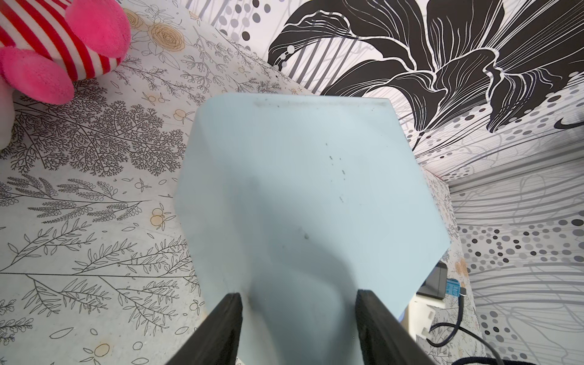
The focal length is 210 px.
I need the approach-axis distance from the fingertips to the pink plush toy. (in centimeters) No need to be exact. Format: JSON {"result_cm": 12}
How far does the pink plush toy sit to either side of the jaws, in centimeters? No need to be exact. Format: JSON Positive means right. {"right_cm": -18}
